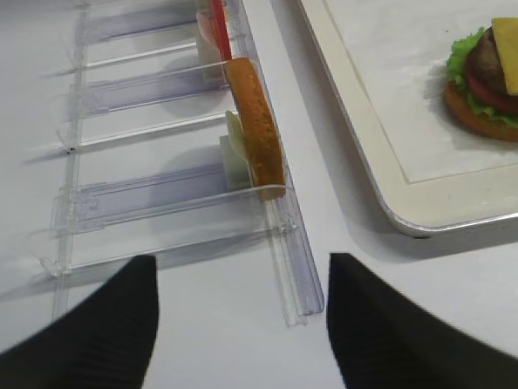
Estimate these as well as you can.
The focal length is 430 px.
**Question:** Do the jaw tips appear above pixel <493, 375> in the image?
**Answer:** Yes.

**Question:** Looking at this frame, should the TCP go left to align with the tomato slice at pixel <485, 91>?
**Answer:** No.

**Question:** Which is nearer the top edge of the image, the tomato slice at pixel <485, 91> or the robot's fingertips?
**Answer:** The tomato slice at pixel <485, 91>.

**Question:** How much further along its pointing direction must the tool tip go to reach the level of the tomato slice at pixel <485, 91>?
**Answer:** 0.218 meters forward.

